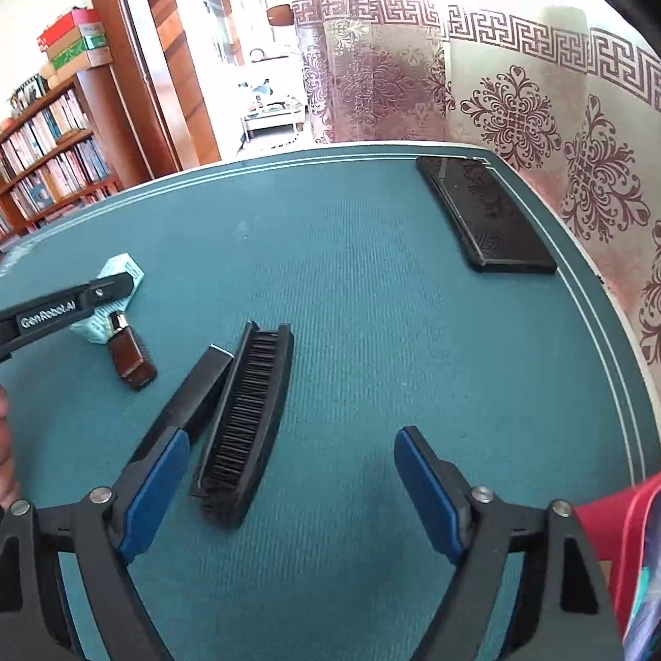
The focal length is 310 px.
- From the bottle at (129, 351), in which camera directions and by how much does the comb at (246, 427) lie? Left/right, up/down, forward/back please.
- right by 7.4 cm, down by 3.3 cm, back by 3.0 cm
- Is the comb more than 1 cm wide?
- yes
